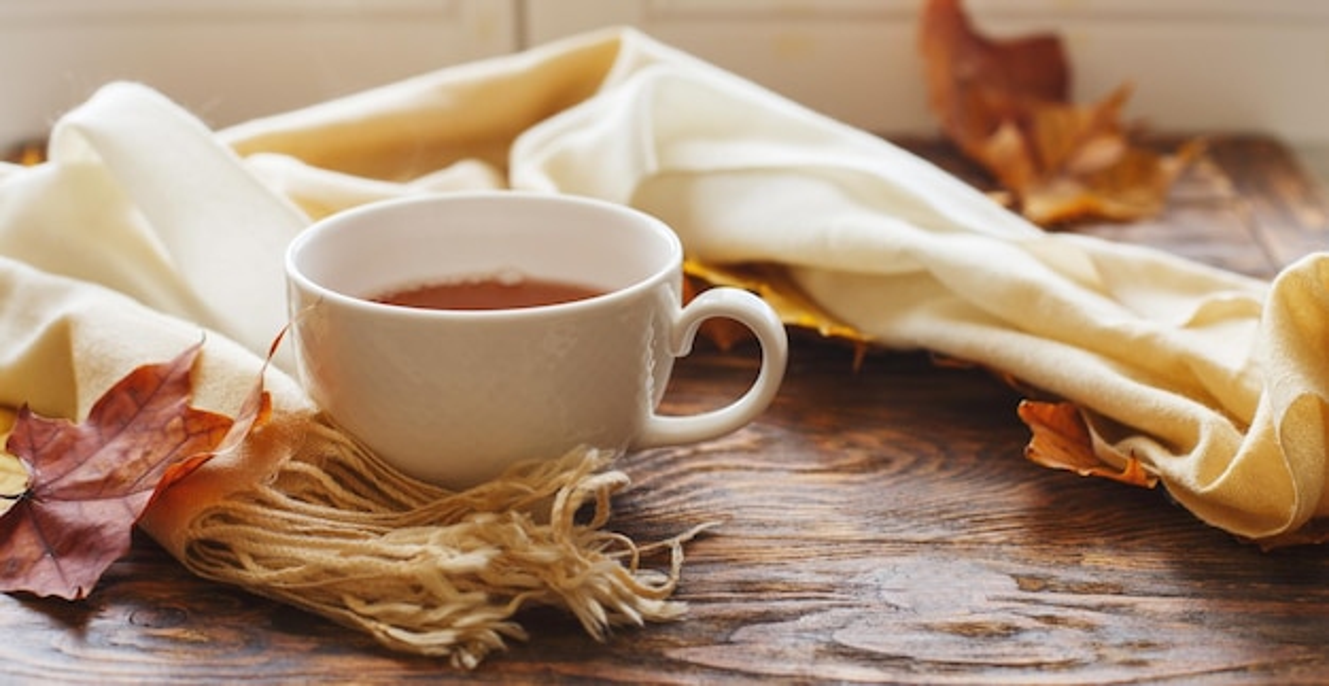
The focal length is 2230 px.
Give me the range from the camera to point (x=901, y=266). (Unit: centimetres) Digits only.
67.5

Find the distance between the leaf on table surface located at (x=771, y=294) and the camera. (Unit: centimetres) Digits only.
70.1

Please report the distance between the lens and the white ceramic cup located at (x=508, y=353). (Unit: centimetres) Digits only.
53.9

